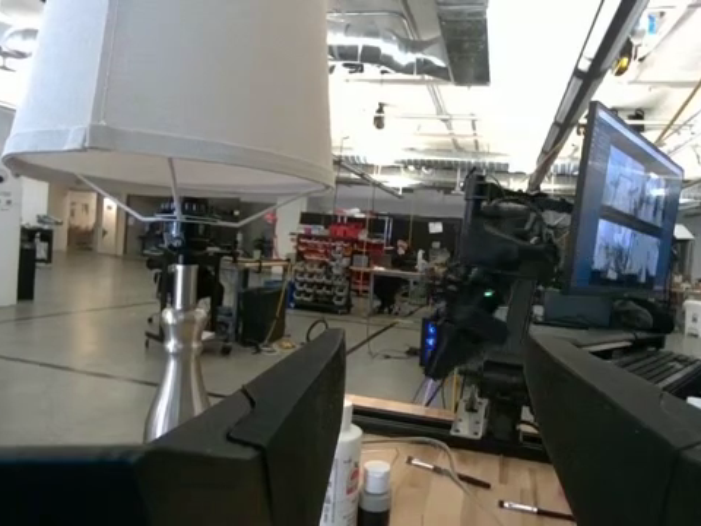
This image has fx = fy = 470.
Can you tell how far the point at (284, 247) is from the camera? No need to be exact.
Answer:
18 feet.
Can you tell how far the point at (466, 157) is from the camera? No need to be exact.
Answer:
18 feet.
Can you tell how far the point at (54, 399) is from the camera? No need to be exact.
Answer:
10 feet.
Can you tell how far the point at (357, 253) is from the camera? No need to be exact.
Answer:
19 feet.
Can you tell how far the point at (117, 377) is from the camera? No need to be exact.
Answer:
11 feet.
Can you tell how far the point at (460, 469) is from the camera? No need to be exact.
Answer:
2 feet.
I want to know how far the point at (460, 469) is from the point at (284, 247). No need to be exact.
Answer:
16 feet.
